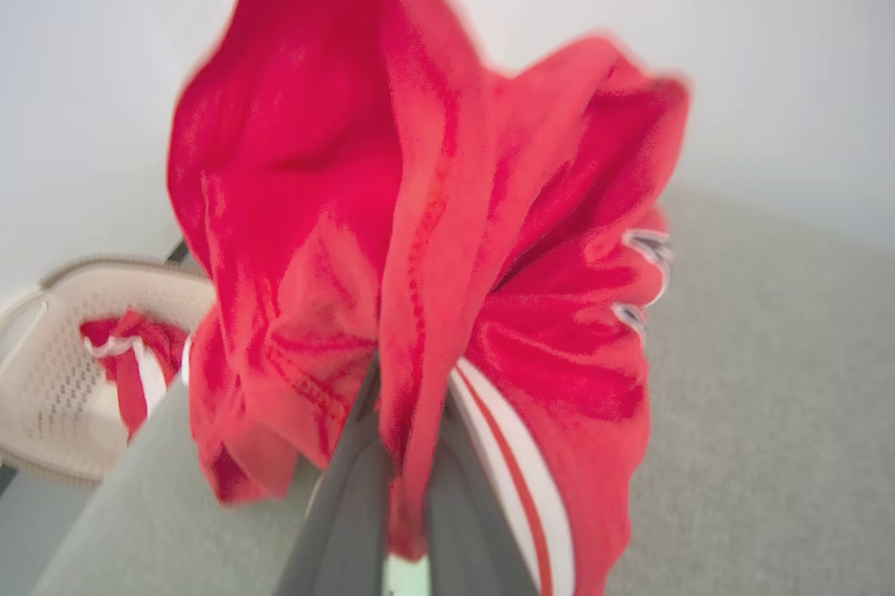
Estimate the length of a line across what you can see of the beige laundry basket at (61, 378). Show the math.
Actual size ≈ 24.4 cm
Opposite edges: (11, 465), (133, 257)
Apparent size = sqrt((133 - 11)^2 + (465 - 257)^2) = 241 px
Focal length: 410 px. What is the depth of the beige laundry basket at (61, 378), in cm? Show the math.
Distance = focal length * actual size / apparent size = 410 * 24.4 / 241 = 41.5 cm
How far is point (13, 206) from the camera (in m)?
0.419
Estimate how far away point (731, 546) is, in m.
0.159
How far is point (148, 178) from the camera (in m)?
0.561
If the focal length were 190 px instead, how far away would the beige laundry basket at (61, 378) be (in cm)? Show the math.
Distance = focal length * actual size / apparent size = 190 * 24.4 / 241 = 19.2 cm
